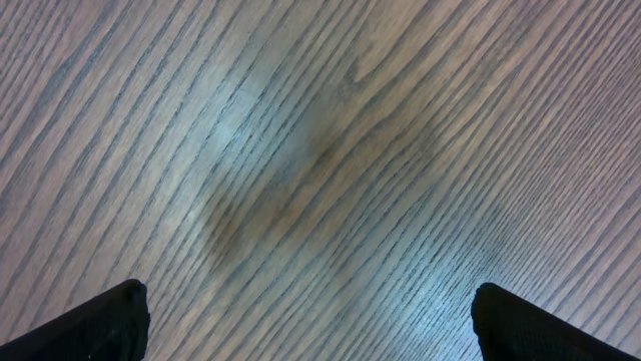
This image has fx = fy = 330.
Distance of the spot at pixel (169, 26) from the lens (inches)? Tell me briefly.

Around 6.1 inches.

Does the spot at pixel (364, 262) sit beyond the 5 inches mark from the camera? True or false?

true

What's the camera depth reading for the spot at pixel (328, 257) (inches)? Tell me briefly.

Somewhere near 6.8 inches.

